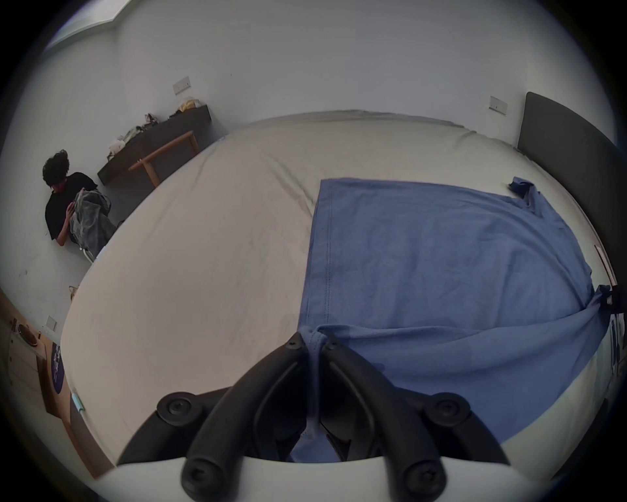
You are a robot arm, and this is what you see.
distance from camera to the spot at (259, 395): 0.052m
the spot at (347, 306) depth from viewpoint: 0.167m
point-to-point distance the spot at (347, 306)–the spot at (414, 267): 0.088m
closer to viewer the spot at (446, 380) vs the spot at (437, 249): the spot at (446, 380)
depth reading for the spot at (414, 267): 0.184m
